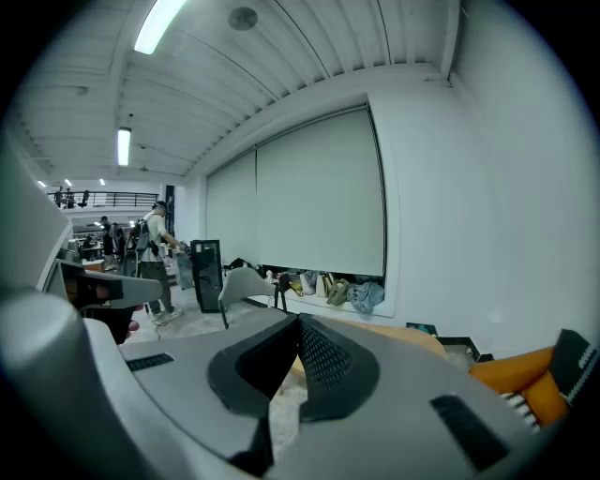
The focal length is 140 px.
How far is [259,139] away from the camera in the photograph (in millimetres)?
1977

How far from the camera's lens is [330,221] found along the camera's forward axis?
1584 millimetres

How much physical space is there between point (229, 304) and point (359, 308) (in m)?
1.192

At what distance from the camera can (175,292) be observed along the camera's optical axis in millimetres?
2352

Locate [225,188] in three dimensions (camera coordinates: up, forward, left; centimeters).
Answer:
(112.3, 263.0, 151.1)

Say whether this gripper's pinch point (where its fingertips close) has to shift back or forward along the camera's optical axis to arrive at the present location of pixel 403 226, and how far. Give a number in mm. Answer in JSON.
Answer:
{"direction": "forward", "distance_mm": 945}

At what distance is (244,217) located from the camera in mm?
2340

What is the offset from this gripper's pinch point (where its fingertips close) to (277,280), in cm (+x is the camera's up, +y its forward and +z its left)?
(-45.7, 177.8, 29.1)

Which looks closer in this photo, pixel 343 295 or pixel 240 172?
pixel 343 295

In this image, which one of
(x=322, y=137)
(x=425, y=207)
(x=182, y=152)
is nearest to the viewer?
(x=425, y=207)

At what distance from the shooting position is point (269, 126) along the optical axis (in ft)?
5.627

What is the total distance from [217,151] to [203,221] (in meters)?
1.644

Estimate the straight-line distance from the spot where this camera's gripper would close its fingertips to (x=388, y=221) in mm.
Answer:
1304

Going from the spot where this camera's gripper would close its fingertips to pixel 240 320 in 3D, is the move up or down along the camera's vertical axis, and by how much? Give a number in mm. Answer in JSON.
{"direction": "down", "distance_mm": 547}

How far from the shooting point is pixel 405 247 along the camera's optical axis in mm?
1054

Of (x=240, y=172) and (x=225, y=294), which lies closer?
(x=225, y=294)

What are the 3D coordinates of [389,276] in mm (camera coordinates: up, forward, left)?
(-294, 1133, -813)

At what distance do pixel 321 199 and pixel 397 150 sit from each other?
37.14 inches

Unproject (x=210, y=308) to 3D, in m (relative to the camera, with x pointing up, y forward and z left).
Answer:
(-0.971, 1.799, 1.310)

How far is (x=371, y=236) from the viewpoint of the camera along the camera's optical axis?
4.525ft

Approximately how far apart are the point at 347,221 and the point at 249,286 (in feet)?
3.915

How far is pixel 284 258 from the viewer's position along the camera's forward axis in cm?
195.1

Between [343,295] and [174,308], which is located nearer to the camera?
[343,295]

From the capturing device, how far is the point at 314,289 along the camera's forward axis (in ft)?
5.105

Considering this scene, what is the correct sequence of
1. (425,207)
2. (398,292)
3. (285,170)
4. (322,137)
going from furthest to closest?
(285,170), (322,137), (398,292), (425,207)

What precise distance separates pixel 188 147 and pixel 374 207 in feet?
11.485

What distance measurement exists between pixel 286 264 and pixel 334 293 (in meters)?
0.815
